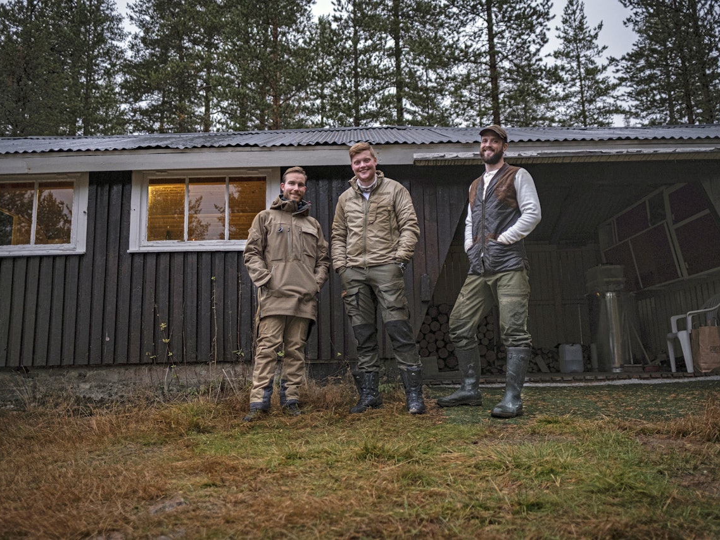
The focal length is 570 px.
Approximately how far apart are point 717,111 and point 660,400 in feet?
48.2

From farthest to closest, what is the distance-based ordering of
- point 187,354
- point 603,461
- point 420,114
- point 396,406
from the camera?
1. point 420,114
2. point 187,354
3. point 396,406
4. point 603,461

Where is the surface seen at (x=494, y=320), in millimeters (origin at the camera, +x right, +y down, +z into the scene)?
(2275, 847, 9605)

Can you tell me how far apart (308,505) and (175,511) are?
50cm

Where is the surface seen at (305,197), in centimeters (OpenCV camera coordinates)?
(-58, -77, 604)

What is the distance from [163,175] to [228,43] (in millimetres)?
11144

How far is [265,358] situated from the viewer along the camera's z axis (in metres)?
4.08

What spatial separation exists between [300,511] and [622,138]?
5.10m

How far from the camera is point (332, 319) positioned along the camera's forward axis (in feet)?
19.0

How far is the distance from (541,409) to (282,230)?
2.30m

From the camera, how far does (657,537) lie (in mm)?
1707

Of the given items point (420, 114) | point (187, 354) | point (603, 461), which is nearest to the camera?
point (603, 461)

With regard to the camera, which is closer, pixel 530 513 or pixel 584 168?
pixel 530 513

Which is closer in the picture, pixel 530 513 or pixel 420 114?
pixel 530 513

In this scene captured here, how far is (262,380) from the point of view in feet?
13.4

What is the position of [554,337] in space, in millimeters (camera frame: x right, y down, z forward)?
(3363, 1172, 9790)

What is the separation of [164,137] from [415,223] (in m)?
4.29

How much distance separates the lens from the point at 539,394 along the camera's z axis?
503 centimetres

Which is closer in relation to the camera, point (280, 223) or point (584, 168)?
point (280, 223)

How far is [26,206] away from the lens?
606cm

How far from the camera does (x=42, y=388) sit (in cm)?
572

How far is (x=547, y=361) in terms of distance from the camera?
9.61m

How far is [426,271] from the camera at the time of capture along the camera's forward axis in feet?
19.1
